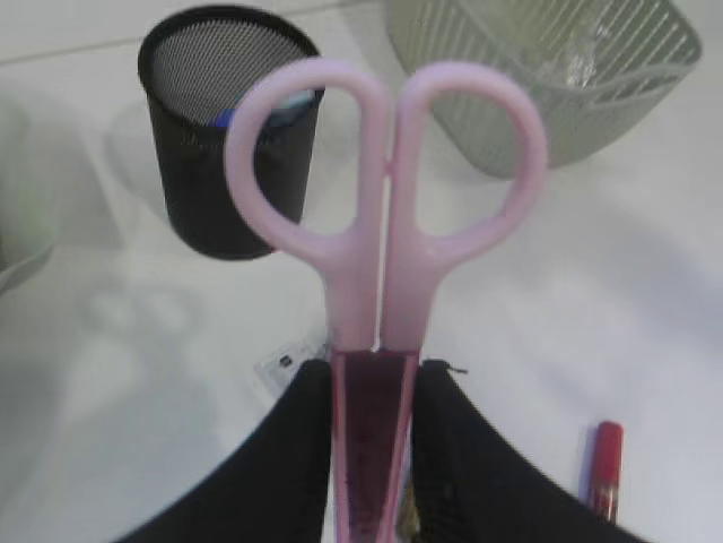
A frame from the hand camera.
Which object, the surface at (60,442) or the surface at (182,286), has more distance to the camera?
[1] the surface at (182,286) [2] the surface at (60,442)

1

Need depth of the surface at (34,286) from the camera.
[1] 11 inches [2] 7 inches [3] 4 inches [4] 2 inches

1

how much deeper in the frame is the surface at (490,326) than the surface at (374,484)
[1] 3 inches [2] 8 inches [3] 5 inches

2

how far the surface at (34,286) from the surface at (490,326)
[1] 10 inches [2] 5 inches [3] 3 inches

1

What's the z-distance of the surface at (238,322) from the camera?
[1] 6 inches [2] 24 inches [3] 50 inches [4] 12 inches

4

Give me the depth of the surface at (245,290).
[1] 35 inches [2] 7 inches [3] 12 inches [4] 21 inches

3

